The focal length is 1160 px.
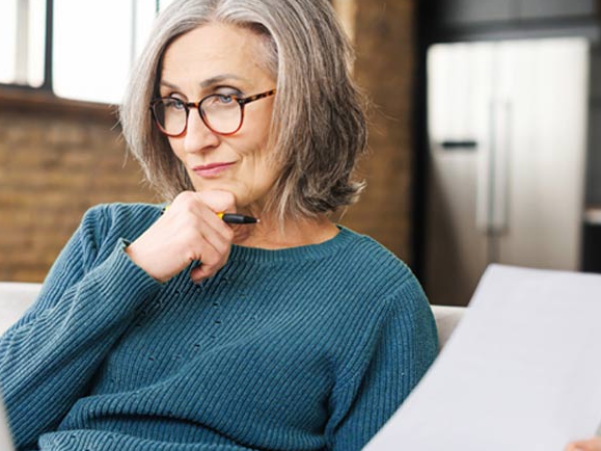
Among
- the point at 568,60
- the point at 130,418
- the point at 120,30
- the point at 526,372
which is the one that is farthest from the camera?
the point at 568,60

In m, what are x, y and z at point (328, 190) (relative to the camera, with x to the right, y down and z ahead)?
(0.03, -0.04, 1.29)

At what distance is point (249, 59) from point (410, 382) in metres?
0.37

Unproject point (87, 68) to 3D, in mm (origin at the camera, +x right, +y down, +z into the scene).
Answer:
(-886, -657, 4787)

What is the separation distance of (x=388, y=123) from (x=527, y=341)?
594 cm

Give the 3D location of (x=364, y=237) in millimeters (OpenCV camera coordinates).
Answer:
(70, 13, 1287)

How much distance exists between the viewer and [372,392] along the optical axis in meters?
1.15

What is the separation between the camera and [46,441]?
112cm

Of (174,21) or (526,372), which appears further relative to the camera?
(174,21)

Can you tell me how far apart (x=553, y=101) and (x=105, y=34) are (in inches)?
109

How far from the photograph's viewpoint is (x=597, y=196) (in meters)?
6.71

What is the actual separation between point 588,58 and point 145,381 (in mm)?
5724

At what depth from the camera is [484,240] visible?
6.79 meters

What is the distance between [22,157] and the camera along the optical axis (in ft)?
14.6

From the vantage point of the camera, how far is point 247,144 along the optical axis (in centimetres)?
121

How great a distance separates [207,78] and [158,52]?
0.26ft

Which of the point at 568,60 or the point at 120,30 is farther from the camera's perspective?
the point at 568,60

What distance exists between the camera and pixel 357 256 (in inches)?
48.9

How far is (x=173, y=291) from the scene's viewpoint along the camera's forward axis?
1.21m

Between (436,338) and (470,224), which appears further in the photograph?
(470,224)

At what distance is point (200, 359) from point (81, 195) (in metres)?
3.72

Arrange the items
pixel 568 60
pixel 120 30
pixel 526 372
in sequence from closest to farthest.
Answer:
pixel 526 372 → pixel 120 30 → pixel 568 60

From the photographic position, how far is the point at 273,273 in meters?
1.22
